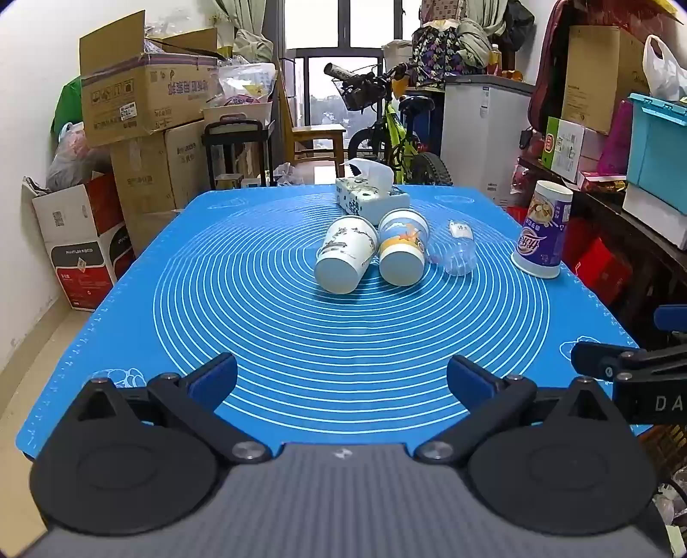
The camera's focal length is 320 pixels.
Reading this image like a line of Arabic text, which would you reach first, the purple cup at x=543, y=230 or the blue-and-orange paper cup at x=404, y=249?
the purple cup
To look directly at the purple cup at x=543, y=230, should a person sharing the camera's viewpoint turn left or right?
right
